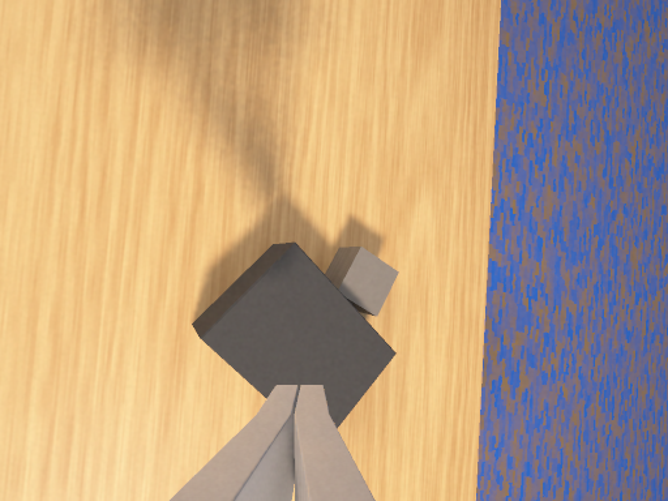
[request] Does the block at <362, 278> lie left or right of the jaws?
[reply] Right.
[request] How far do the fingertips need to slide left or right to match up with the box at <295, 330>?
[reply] Left: 0.3 in.
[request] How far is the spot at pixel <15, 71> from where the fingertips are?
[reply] Around 8.1 in.
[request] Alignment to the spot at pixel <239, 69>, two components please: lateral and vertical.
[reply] Left: 1.7 in; up: 6.1 in.
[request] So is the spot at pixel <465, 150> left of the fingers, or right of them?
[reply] Right.
